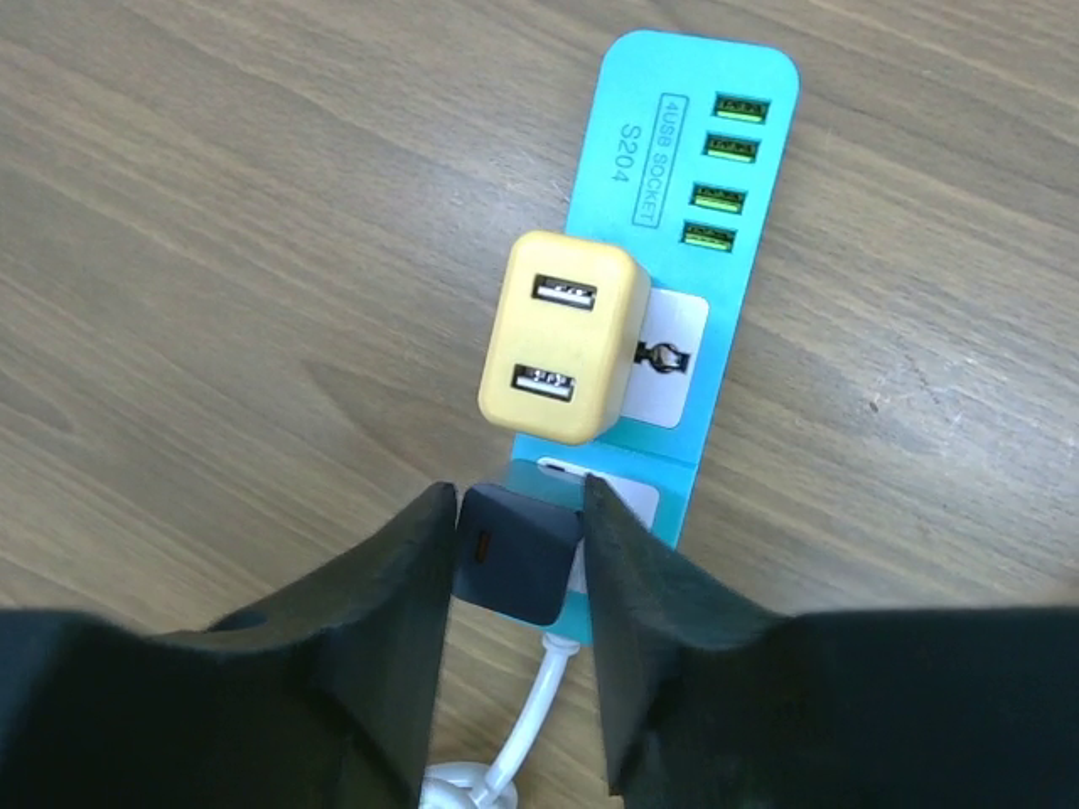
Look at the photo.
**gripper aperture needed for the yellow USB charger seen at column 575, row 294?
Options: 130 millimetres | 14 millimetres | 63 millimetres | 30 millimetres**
30 millimetres

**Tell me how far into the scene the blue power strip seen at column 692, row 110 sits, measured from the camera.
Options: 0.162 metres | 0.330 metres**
0.162 metres

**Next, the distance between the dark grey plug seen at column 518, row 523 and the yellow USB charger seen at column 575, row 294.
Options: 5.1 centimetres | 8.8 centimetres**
5.1 centimetres

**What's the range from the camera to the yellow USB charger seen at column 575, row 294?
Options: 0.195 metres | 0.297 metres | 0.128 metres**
0.128 metres

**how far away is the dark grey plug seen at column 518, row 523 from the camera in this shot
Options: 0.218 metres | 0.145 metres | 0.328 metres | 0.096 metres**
0.145 metres

